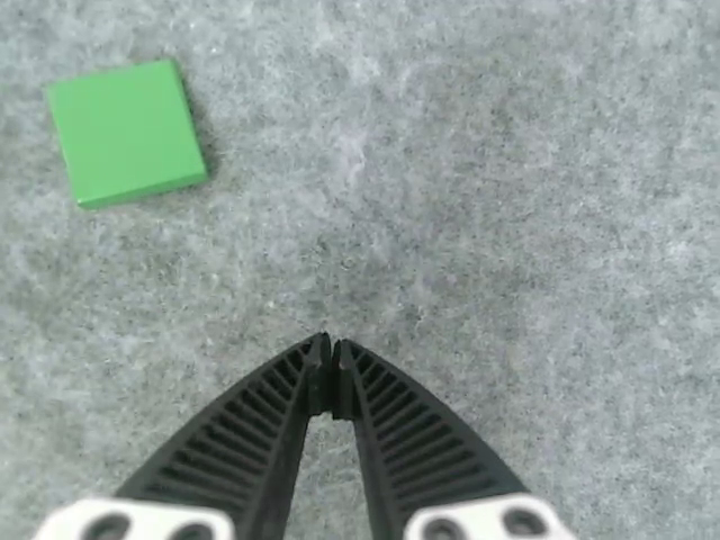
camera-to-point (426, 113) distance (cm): 15.9
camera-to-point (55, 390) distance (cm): 14.0
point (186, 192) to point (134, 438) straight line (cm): 7.0
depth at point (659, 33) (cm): 17.0
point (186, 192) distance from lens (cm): 14.9
